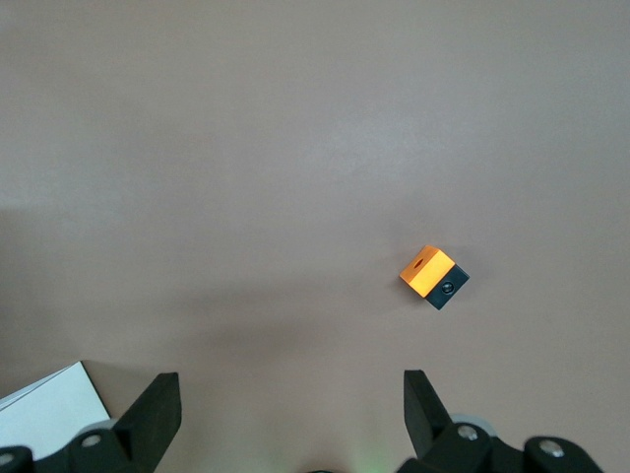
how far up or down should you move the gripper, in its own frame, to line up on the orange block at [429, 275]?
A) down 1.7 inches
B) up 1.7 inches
A
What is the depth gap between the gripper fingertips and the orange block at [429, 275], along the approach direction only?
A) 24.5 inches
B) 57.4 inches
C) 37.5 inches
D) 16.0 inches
D
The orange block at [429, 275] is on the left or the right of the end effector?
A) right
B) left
A
